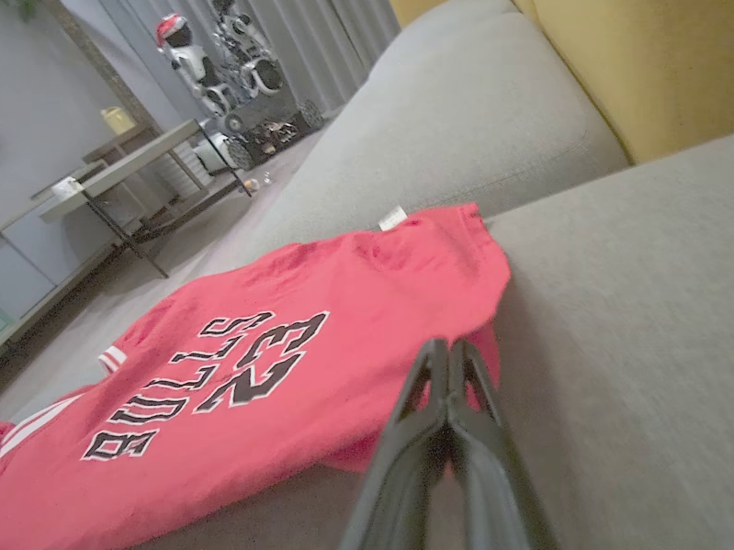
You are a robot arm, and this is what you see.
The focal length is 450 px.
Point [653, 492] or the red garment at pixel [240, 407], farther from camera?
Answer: The red garment at pixel [240, 407].
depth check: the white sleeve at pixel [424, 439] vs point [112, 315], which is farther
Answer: Can't see any white sleeve.
